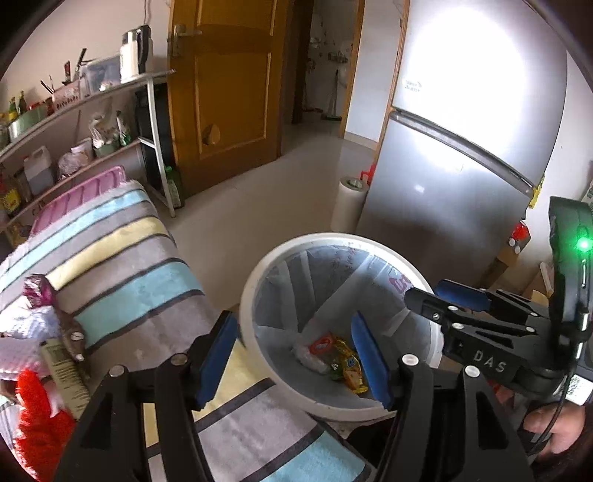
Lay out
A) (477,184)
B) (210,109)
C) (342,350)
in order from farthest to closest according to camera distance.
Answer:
(210,109), (477,184), (342,350)

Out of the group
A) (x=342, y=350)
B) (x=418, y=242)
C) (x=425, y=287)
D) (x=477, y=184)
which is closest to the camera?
(x=425, y=287)

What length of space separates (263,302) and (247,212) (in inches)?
35.92

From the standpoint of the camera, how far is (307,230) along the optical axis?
1073 millimetres

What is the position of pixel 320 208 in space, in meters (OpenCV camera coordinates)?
(0.148, -0.252, 1.212)

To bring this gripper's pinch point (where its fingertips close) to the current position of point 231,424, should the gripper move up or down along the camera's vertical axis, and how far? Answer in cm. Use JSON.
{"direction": "down", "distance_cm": 7.8}

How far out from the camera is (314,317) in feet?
1.31

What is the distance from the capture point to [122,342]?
143mm

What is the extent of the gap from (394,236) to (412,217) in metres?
0.10

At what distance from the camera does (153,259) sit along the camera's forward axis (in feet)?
0.69

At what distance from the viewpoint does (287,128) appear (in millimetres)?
2331

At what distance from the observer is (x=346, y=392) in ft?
0.93

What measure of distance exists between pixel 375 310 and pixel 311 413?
8.96 inches

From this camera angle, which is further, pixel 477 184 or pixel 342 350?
pixel 477 184

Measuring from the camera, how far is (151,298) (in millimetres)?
178

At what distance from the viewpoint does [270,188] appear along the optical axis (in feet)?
4.30

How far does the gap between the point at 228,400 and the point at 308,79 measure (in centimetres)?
328.2

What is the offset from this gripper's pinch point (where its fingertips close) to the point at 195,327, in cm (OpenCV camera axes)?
(-7.9, 2.4, 3.6)

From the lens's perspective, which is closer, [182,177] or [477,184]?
[477,184]

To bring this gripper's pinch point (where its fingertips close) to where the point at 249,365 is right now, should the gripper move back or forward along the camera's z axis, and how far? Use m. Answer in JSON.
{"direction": "forward", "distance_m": 0.023}

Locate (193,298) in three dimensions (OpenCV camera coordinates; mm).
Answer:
(-88, 38, 187)

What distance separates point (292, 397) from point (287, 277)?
0.17 metres

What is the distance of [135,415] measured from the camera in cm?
4.7

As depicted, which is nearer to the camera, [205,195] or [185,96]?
[185,96]

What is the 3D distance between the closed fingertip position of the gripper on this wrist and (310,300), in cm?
26.2

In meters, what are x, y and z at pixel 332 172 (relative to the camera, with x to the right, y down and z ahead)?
(0.285, -0.597, 1.568)

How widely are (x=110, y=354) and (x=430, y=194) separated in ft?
2.41
